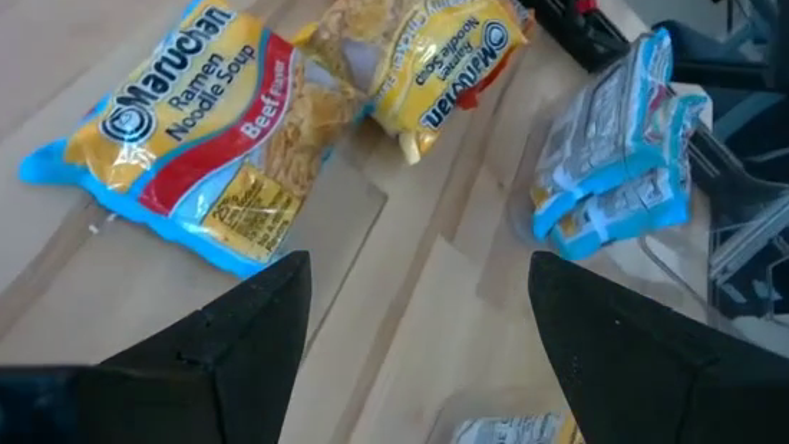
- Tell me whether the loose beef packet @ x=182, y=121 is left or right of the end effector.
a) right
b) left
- b) left
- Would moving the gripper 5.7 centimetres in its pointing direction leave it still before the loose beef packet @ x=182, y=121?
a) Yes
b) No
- a) Yes
